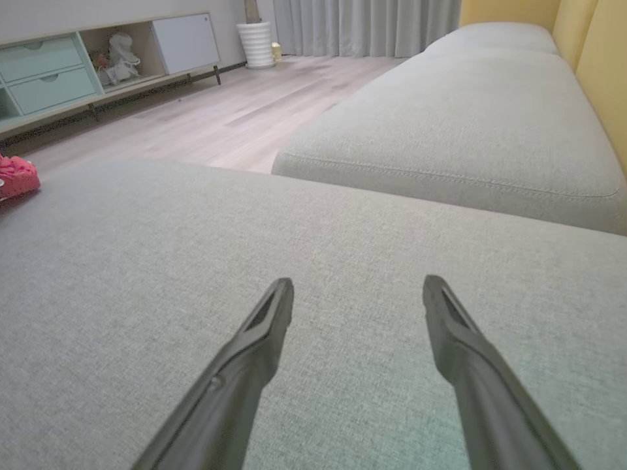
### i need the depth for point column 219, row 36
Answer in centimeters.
about 316.6 centimeters

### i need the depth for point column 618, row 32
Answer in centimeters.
about 67.0 centimeters

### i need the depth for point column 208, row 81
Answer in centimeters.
about 299.9 centimeters

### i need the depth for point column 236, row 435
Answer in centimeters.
about 6.5 centimeters

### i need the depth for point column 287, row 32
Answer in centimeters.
about 385.9 centimeters

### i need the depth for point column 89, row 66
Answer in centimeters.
about 200.6 centimeters

